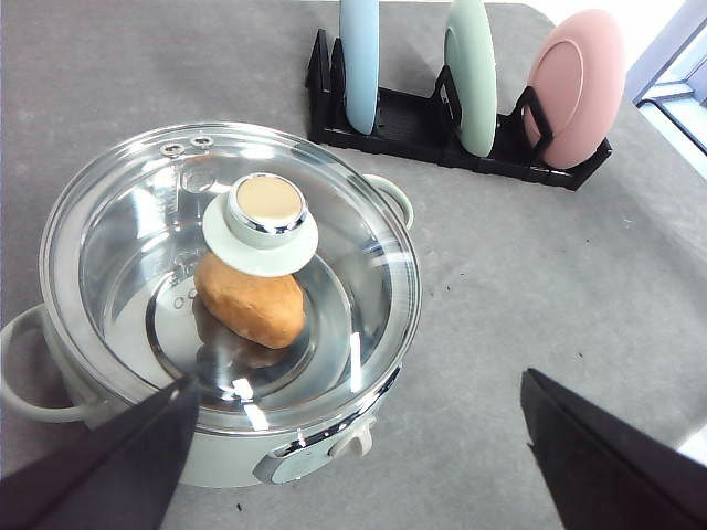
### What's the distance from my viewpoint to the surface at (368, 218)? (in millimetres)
410 mm.

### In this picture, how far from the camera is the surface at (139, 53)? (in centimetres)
62.7 cm.

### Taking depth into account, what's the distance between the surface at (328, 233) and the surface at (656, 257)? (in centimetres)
53.5 cm.

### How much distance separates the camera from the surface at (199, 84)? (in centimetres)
62.8 cm.

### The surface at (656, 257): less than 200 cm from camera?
Yes.

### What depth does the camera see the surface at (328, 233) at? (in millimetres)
444 mm.

